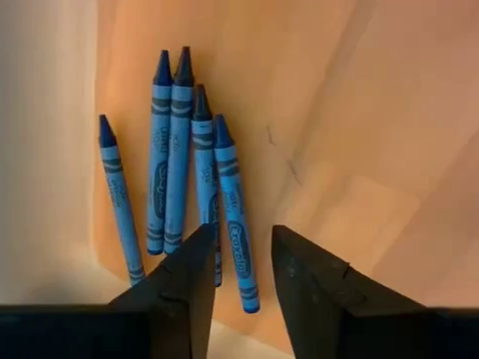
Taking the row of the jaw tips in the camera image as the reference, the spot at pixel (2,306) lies below it.
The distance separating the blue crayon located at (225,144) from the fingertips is 36mm.
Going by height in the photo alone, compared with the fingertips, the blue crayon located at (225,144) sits higher.
